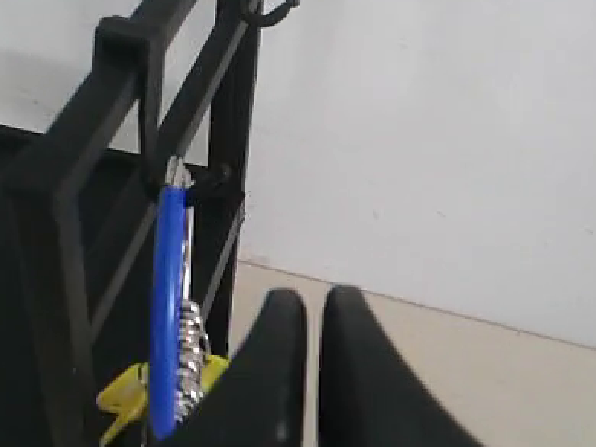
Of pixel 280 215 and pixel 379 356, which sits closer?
pixel 379 356

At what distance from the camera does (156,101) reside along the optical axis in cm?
19.5

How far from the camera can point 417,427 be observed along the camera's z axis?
0.262ft

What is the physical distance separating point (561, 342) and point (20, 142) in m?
0.448

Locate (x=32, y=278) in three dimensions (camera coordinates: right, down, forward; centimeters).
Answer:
(-5.8, 1.2, 16.9)

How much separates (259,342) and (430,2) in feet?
1.253

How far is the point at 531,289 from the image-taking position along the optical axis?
0.602 meters

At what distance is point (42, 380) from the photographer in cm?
20.2

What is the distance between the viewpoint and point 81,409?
216mm

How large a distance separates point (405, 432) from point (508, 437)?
53.0 centimetres

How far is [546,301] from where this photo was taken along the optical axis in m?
0.608

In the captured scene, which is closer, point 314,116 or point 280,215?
point 314,116

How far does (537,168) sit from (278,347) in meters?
0.452

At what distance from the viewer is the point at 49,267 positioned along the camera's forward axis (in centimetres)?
16.5

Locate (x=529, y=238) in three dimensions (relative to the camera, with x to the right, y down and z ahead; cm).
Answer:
(17.3, 1.1, 56.3)

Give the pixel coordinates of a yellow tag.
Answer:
(124, 400)

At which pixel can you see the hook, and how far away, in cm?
(210, 182), 45.1 cm

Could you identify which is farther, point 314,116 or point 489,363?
point 489,363

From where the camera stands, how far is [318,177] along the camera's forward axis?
56.8 cm
